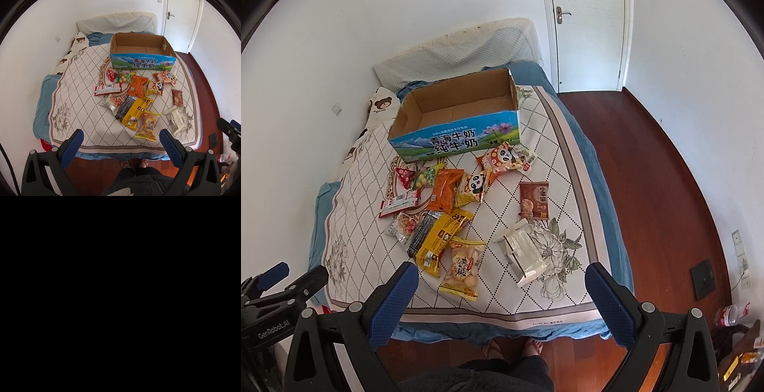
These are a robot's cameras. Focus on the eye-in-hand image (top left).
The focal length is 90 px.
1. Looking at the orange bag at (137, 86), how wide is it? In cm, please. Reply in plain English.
Approximately 6.7 cm.
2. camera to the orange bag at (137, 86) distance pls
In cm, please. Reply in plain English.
41.0 cm from the camera.
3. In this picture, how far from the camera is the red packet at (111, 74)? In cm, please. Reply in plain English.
Its depth is about 45.3 cm.
